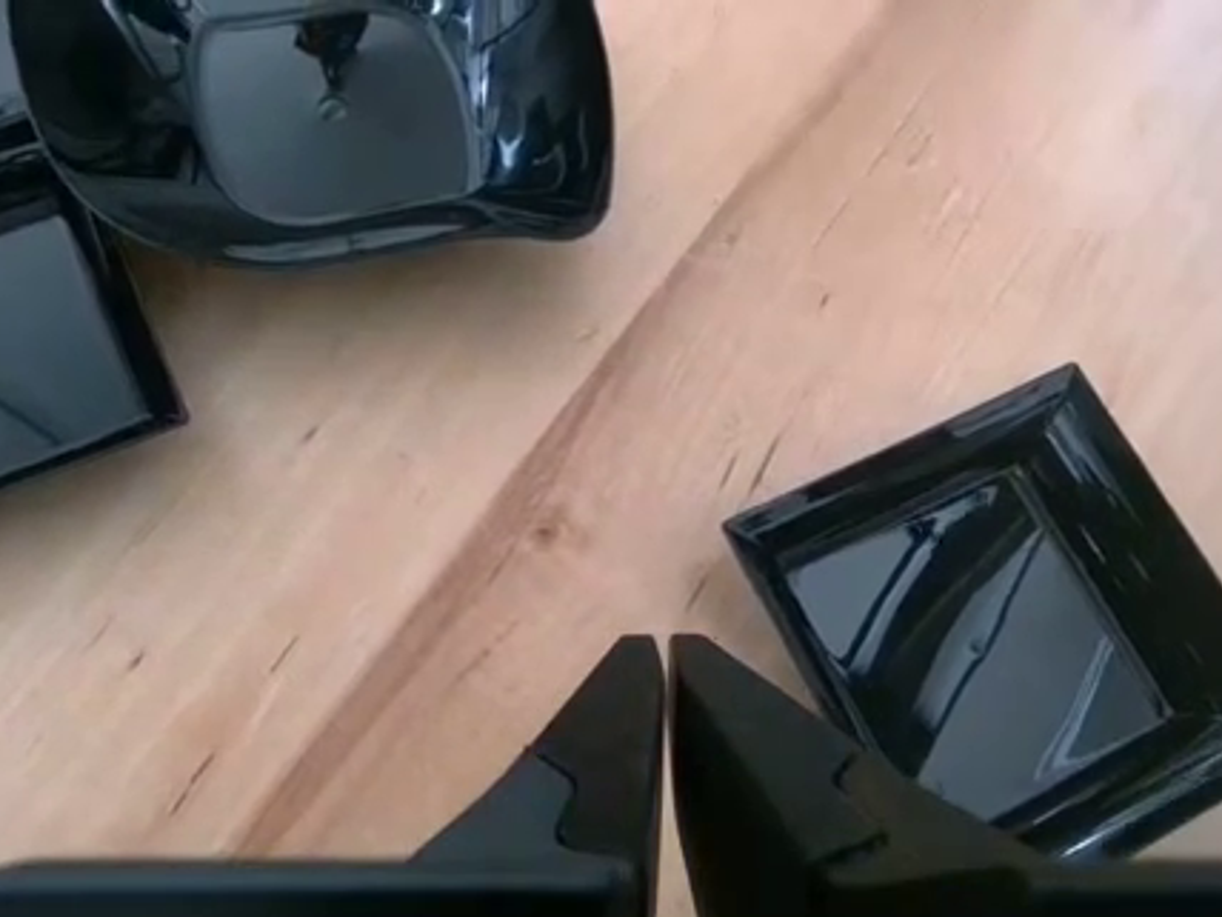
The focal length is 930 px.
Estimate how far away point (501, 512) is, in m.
0.143
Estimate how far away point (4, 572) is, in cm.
13.5
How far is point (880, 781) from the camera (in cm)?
7.0
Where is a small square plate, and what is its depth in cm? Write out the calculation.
Position in the image: (1023, 644)
Edges: (905, 441), (1146, 843)
Size in the image = √((1146 - 905)² + (843 - 441)²) = 469 px
Real size ≈ 6.5 cm
Distance = focal length × real size / size in the image = 930 × 6.5 / 469 = 12.9 cm
